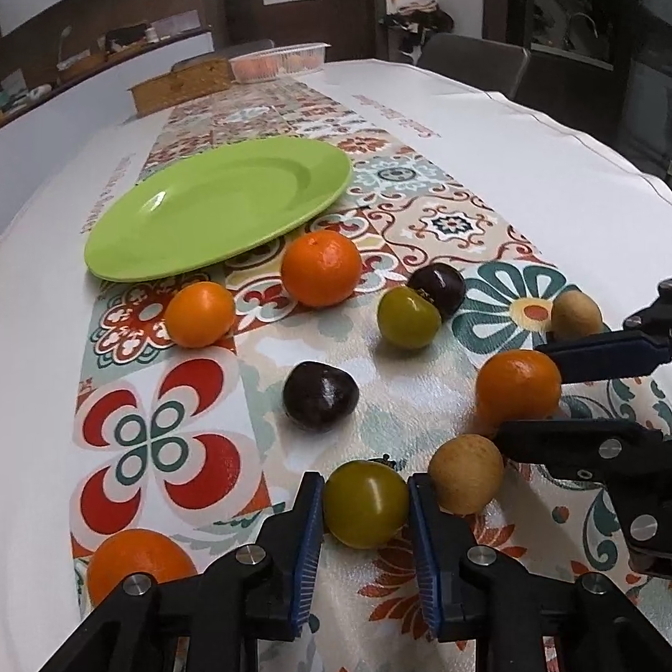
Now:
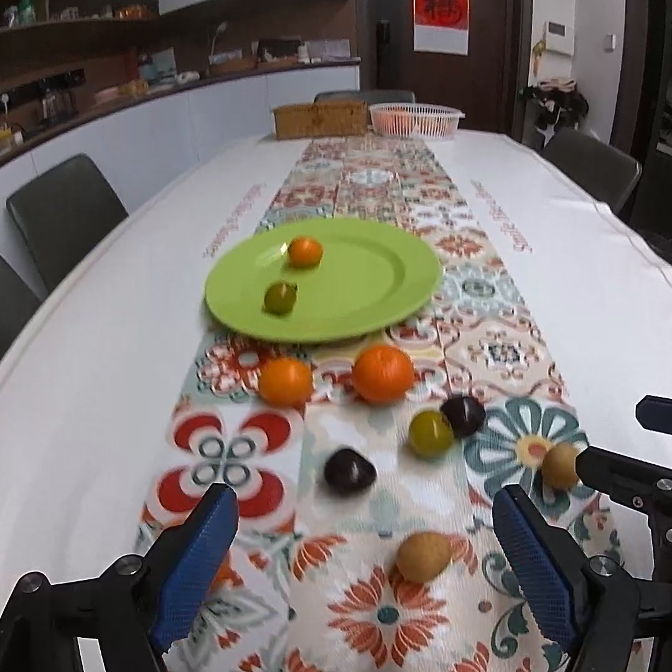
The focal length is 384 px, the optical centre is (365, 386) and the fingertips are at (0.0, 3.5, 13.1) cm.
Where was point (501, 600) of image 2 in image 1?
[576, 499]
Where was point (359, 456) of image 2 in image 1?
[328, 367]
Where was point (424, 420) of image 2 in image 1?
[394, 299]
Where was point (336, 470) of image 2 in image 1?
[303, 394]
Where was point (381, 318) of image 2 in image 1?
[297, 217]
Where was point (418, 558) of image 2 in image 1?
[463, 477]
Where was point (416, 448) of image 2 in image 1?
[395, 342]
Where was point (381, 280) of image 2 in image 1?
[284, 186]
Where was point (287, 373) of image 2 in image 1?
[199, 300]
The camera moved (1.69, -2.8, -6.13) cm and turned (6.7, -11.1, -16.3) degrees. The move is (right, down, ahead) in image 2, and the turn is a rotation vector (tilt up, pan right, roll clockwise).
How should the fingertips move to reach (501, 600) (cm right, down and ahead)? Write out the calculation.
In image 1: (576, 499)
Lens distortion: noticeable, but triangulation still works here
Without the rotation = (576, 499) rotated by (-6.7, 11.1, 16.3) degrees = (643, 647)
Disparity in x = 643 - 501 = 142 px
Pixels from centre = 643 - 365 = 278 px
Depth = (focal length · move right - pixels from centre · move ahead) / disparity = (384 · 1.69 - 278 · (-6.13)) / 142 = (648.96 - (-1704.14)) / 142 = 2353.1 / 142 = 16.6 cm
Right of the camera ≈ 6.9 cm
Down from the camera ≈ 11.0 cm
Offset = (right, down, depth) - fingertips = (6.9, 11.0, 16.6) - (0.0, 3.5, 13.1) = (6.9, 7.5, 3.5) cm
Would closing now pinch that exact spot? no
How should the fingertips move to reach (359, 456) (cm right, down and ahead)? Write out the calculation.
In image 1: (328, 367)
Lens distortion: small
Without the rotation = (328, 367) rotated by (-6.7, 11.1, 16.3) degrees = (402, 412)
Disparity in y = 412 - 456 = -44 px
Pixels from centre = 412 - 386 = 26 px
Depth = (focal length · move down - pixels from centre · move ahead) / disparity = (384 · (-2.8) - 26 · (-6.13)) / (-44) = (-1075.2 - (-159.38)) / (-44) = -915.82 / (-44) = 20.8 cm
Right of the camera = (x - centre x) · depth / focal length = (359 - 365) · 20.8 / 384 = -0.3 cm
Down from the camera = (y - centre y) · depth / focal length = (456 - 386) · 20.8 / 384 = 3.8 cm
Offset = (right, down, depth) - fingertips = (-0.3, 3.8, 20.8) - (0.0, 3.5, 13.1) = (-0.3, 0.3, 7.7) cm
Would closing now pinch that exact spot? no
